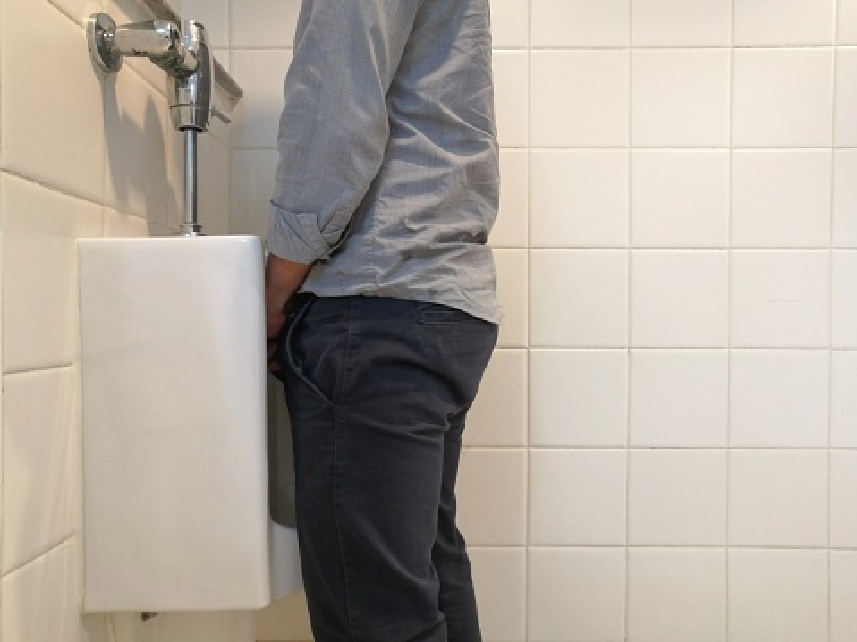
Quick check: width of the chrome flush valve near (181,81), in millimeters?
151 mm
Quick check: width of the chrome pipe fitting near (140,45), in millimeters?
74 mm
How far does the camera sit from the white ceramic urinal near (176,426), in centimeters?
157.1 cm
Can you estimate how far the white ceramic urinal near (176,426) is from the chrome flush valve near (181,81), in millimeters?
498 mm
